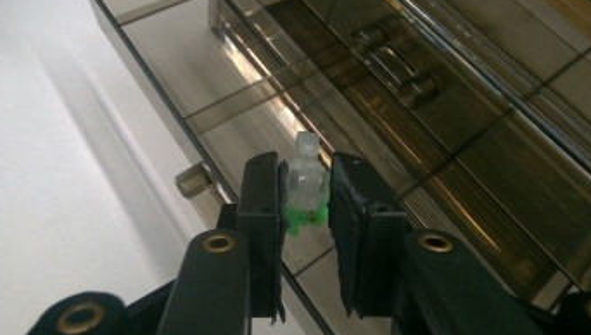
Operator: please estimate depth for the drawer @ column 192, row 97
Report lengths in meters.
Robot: about 0.207 m
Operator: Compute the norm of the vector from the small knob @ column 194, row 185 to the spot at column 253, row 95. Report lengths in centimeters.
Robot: about 9.5 cm
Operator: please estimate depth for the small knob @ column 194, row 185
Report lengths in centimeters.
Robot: about 13.5 cm
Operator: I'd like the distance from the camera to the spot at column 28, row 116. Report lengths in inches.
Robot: about 7.1 in
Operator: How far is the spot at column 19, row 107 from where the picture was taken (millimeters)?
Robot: about 181 mm
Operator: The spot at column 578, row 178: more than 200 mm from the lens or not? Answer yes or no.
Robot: no
